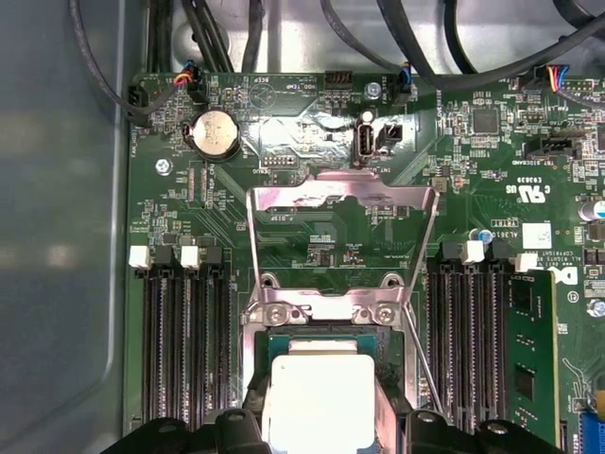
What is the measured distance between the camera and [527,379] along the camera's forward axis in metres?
0.147

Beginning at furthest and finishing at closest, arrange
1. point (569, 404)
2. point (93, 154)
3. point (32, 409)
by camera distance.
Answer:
point (569, 404)
point (93, 154)
point (32, 409)

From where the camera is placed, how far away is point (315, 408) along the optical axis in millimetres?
141

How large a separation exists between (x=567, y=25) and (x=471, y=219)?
0.385 ft

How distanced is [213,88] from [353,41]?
0.074 metres

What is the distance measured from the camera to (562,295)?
6.62 inches

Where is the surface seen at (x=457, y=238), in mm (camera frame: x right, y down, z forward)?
(70, 3, 169)

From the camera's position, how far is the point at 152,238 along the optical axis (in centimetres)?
16.7

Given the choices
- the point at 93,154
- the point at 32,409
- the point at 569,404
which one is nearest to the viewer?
the point at 32,409

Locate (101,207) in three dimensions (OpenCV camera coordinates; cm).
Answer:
(-8.1, -1.0, 15.1)

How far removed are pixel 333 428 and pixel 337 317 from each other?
43 millimetres

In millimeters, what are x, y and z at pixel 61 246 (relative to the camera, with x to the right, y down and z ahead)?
(-81, 5, 125)

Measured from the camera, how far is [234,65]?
188 millimetres

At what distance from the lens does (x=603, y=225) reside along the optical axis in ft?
0.554

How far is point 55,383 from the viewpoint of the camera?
121 millimetres

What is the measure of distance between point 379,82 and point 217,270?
0.112 m

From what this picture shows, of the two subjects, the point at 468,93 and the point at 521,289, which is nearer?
the point at 521,289

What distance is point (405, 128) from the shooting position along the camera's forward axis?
0.172 metres

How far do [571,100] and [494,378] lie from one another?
13.2 cm

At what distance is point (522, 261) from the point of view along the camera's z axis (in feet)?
0.486

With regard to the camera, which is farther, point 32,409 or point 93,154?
point 93,154

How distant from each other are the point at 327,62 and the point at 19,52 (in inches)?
5.05
